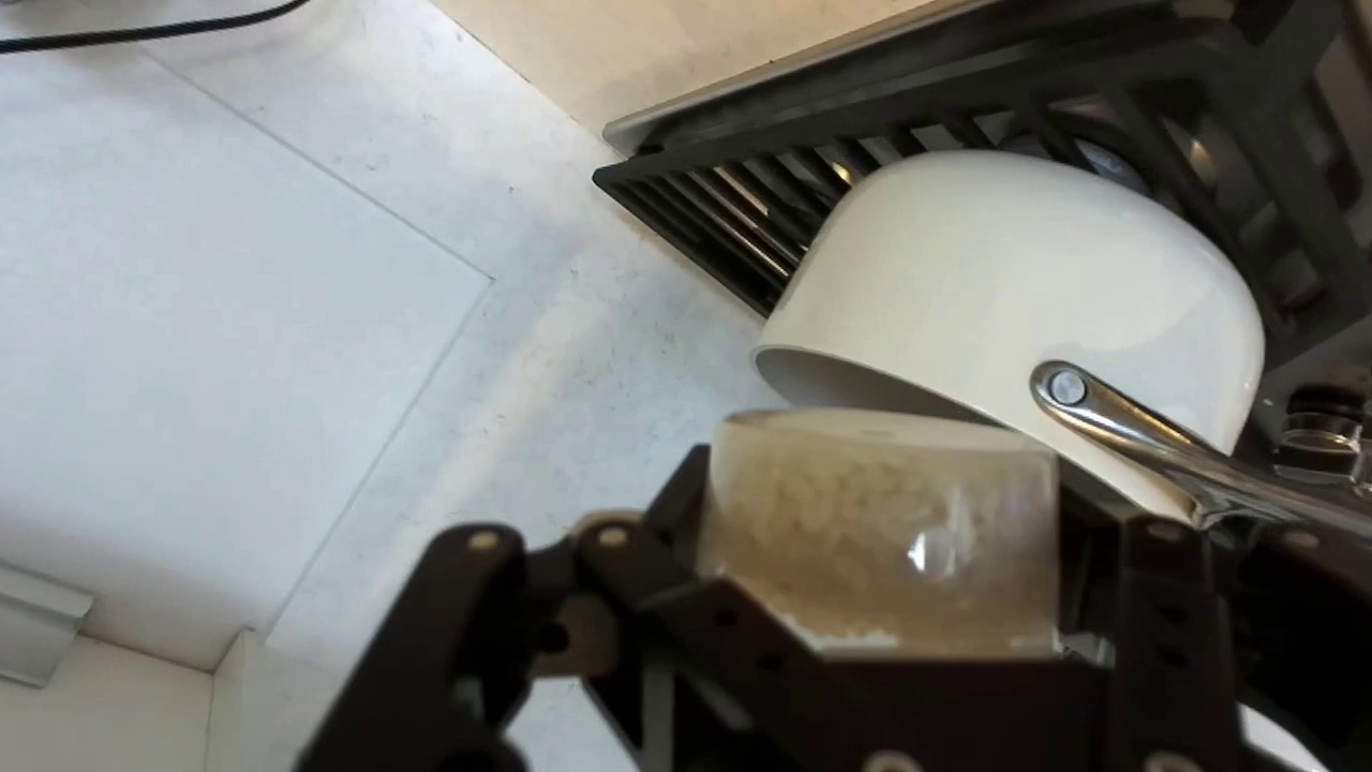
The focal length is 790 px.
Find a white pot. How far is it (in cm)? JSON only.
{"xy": [993, 266], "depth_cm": 28.4}
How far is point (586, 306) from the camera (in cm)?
72.8
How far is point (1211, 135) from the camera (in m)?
0.258
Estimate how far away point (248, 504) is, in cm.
62.0
